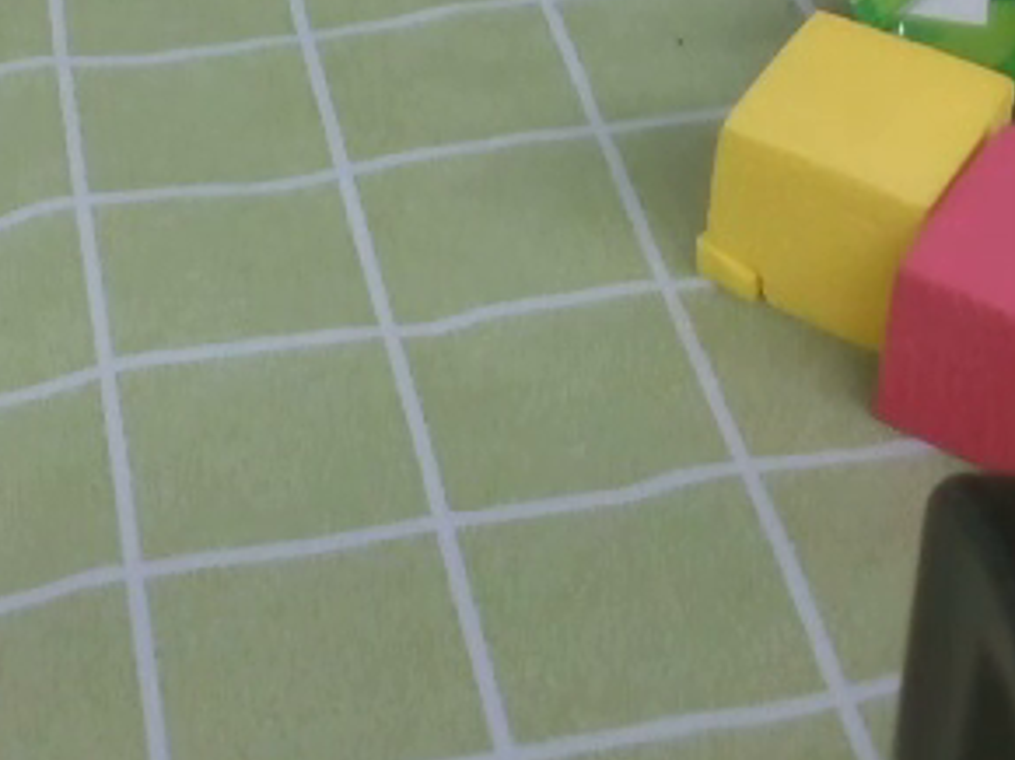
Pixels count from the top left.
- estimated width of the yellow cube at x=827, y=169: 3.5 centimetres
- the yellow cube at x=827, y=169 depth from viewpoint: 34.1 centimetres
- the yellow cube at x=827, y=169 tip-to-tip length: 5.1 centimetres
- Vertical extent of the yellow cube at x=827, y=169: 3.7 centimetres
